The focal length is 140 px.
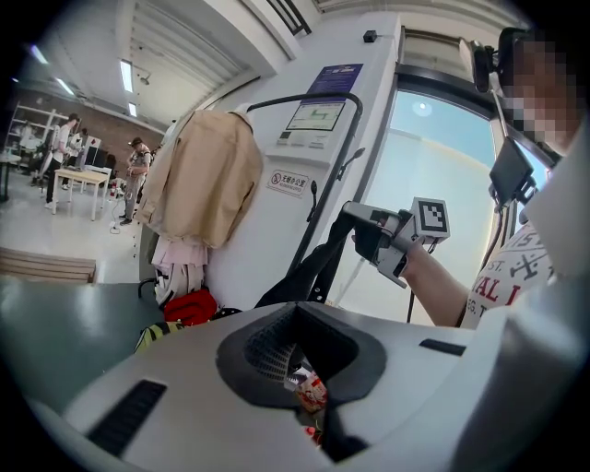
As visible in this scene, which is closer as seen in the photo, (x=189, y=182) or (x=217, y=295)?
(x=189, y=182)

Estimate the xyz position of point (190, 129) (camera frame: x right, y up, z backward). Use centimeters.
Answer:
(-47.4, 48.9, -45.1)

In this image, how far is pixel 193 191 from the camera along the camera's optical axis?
0.58m

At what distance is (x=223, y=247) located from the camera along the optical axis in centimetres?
93.9

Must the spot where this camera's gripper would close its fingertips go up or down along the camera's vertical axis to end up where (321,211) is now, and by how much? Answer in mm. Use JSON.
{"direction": "up", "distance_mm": 121}

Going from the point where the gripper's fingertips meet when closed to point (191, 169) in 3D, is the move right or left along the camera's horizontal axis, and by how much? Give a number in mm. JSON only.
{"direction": "left", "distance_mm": 494}

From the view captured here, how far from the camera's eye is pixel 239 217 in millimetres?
842

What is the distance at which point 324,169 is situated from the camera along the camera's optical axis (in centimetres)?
62.2

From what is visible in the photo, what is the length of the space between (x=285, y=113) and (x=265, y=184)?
1.670 ft

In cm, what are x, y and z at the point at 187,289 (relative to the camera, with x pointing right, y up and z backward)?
(-74.6, -36.5, -79.9)

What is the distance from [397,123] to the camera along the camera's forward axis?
0.72m

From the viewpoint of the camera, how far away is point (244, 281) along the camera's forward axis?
0.80 meters

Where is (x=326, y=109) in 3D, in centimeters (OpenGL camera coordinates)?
(17.5, 69.7, -59.4)

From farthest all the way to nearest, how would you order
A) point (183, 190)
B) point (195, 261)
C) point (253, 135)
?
1. point (195, 261)
2. point (253, 135)
3. point (183, 190)

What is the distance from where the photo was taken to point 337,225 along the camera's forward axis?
27.6 centimetres

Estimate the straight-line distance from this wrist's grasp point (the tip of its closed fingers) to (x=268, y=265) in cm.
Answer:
63.6

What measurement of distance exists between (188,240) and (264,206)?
0.58m

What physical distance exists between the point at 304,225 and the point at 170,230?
0.67m

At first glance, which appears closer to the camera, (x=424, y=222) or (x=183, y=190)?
(x=424, y=222)

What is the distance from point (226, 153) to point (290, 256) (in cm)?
64.9

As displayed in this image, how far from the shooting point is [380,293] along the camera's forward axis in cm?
74.3

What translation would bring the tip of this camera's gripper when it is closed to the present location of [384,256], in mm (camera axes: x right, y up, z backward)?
(148, 19, -106)

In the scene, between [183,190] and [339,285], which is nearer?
[183,190]

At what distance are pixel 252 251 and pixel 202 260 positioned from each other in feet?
1.64

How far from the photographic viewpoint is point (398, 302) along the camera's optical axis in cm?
68.2

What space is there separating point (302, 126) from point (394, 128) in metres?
0.71

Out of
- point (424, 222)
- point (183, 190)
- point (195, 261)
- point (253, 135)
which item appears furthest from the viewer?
point (195, 261)
